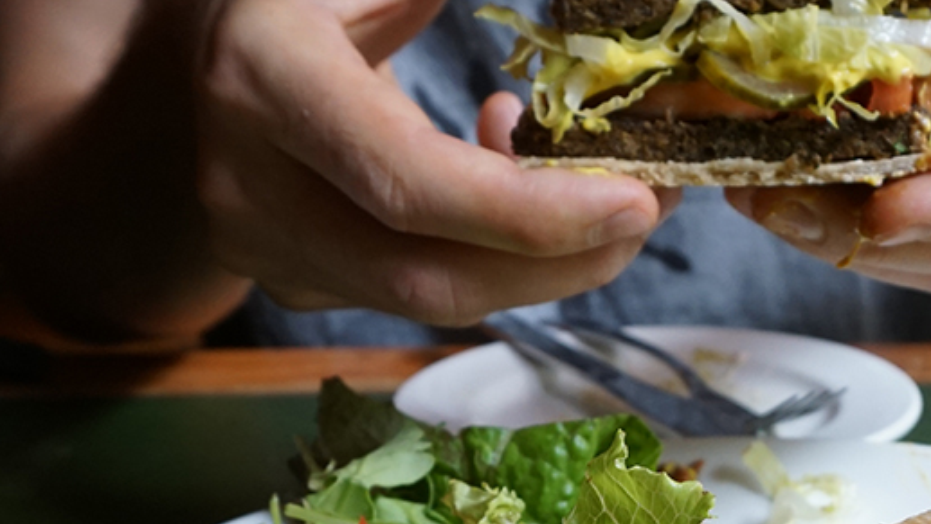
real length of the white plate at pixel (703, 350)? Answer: 15.1 cm
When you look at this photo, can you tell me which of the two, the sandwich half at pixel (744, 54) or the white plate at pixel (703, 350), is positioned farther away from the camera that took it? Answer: The white plate
